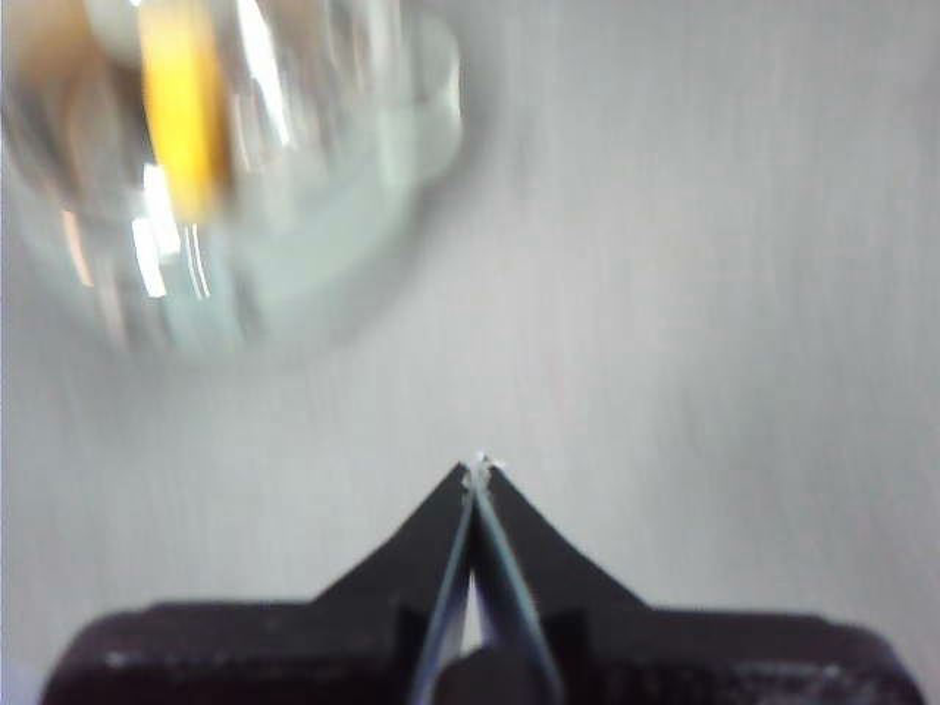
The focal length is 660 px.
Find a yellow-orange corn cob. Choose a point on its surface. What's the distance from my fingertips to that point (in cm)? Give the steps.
Where the fingertips would meet: pixel (481, 478), depth ~ 13.4 cm
Yellow-orange corn cob: pixel (184, 103), depth ~ 39.9 cm
Ahead = object depth - fingertip depth = 39.9 - 13.4 = 26.5 cm
Right of the fingertips ~ -17.8 cm
Down from the fingertips ~ -17.4 cm
Total distance = sqrt(ahead**2 + right**2 + down**2) = sqrt(26.5**2 + (-17.8)**2 + (-17.4)**2) = 36.4 cm
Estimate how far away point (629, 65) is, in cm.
56.2
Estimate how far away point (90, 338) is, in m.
0.441
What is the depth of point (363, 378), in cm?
43.8
